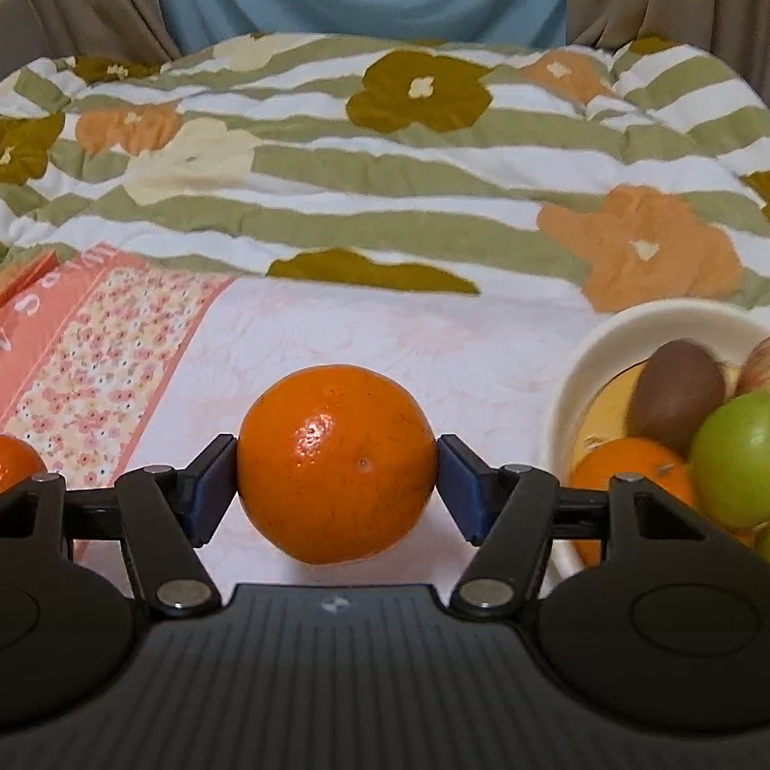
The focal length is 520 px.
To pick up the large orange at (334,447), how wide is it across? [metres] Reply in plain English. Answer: Approximately 0.052 metres.
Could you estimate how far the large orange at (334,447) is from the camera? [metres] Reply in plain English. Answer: About 0.123 metres from the camera.
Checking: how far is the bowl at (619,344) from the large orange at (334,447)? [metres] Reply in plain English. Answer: It's about 0.189 metres.
